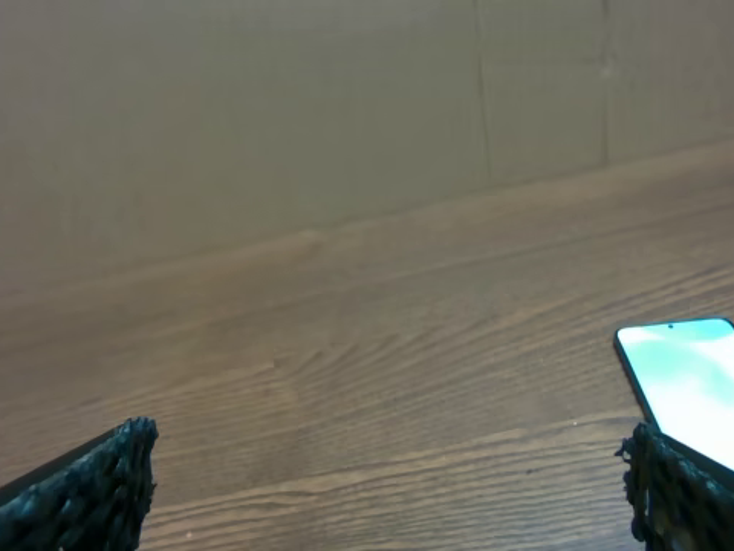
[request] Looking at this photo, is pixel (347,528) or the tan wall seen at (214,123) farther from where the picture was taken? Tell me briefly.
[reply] Farther: the tan wall seen at (214,123)
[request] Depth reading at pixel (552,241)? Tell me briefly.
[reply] Roughly 474 millimeters.
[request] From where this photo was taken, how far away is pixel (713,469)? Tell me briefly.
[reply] Around 72 millimeters.
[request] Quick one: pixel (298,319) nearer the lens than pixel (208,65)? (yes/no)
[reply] yes
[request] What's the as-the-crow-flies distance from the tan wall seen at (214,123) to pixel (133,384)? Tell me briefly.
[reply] 300 millimeters or so.
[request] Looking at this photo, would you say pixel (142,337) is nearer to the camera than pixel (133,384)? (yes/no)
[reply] no
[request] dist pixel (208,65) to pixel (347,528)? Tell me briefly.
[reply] roughly 481 millimeters
